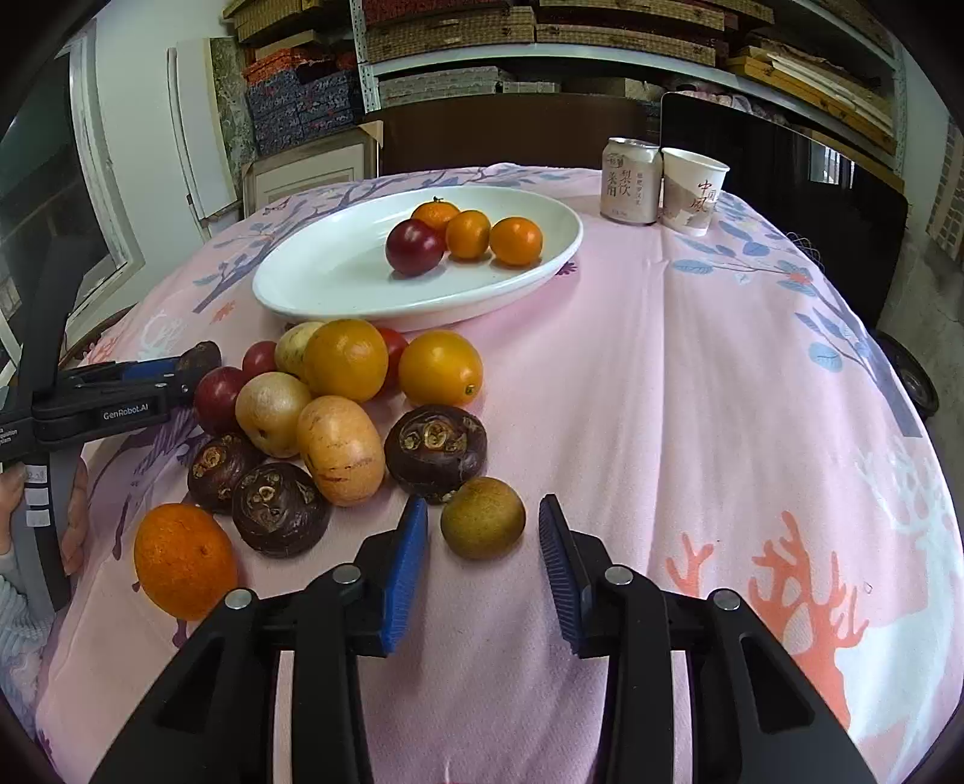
> Sliding the camera sideways to get the loose orange at pixel (184, 561) out of the shot quickest, which way should it move, left or right?
A) right
B) left
A
> Which of the paper cup or the small olive-brown round fruit at pixel (482, 517) sits with a smaller gap to the image's lower border?
A) the paper cup
B) the small olive-brown round fruit
B
> If the gripper were directly over the paper cup but should be over the small olive-brown round fruit at pixel (482, 517), which way should it shift to correct the error, right or left?
A) left
B) right
A
> Once the photo is flipped top to bottom, which side of the frame holds the paper cup, left or right?
A) left
B) right
B
> Scanning the photo from top to bottom, do you reach the loose orange at pixel (184, 561) after the paper cup?
A) yes
B) no
A
> Could the gripper sweep through the whole right half of the photo and hit the part of the white oval plate at pixel (326, 272)?
A) no
B) yes
A
